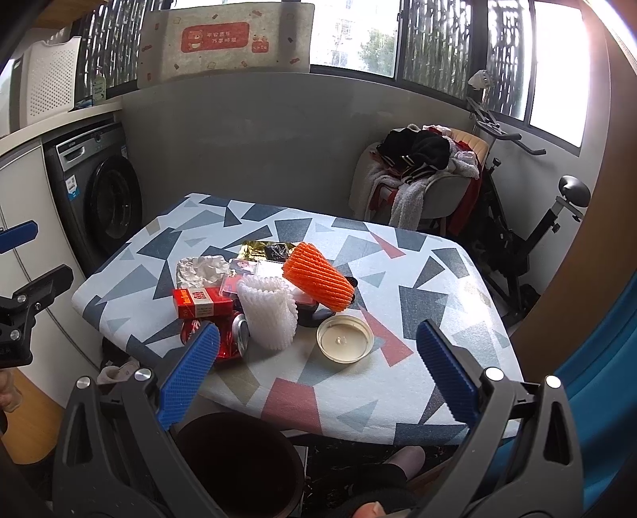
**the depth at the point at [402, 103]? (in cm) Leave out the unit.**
121.2

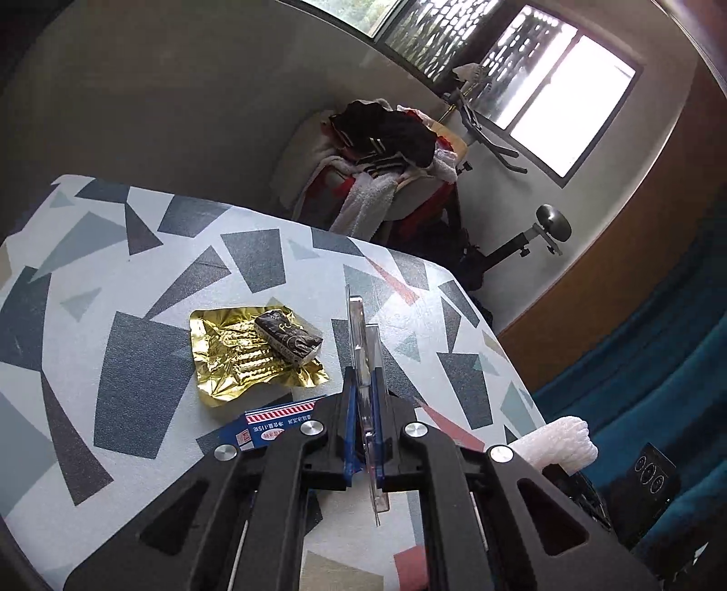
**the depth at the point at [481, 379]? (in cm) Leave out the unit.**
45.2

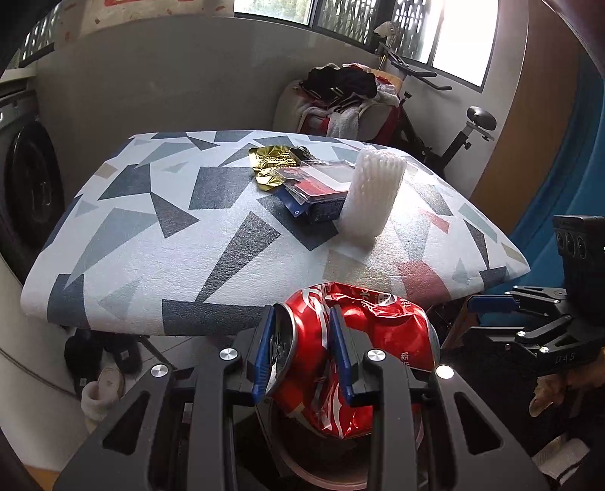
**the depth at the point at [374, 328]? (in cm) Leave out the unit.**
12.7

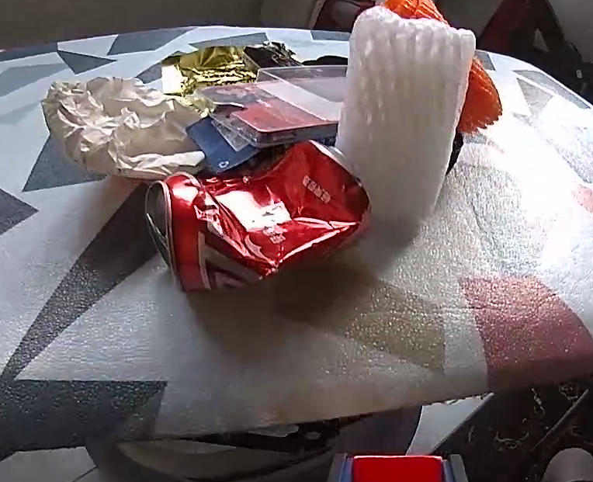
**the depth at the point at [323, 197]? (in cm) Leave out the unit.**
22.8

